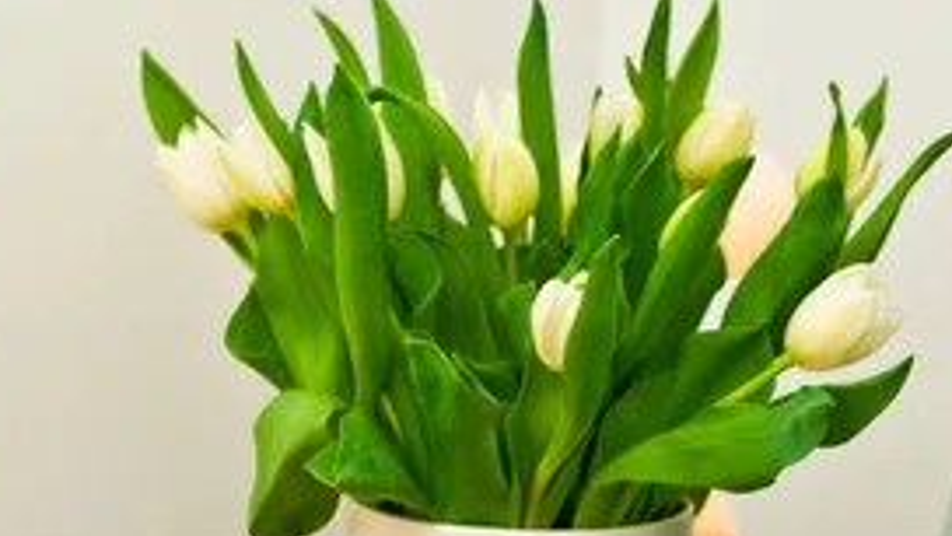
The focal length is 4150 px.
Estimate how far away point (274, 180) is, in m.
1.715
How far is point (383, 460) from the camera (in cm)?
166.5
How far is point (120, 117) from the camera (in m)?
1.948
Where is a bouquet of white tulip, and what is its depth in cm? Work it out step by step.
Pixel: (537, 285)
Opposite edges: (180, 201), (894, 306)
Apparent size = √((894 - 180)² + (306 - 201)²) = 722 px
True size ≈ 29.8 cm
Depth = focal length · true size / apparent size = 4150 · 29.8 / 722 = 171.3 cm
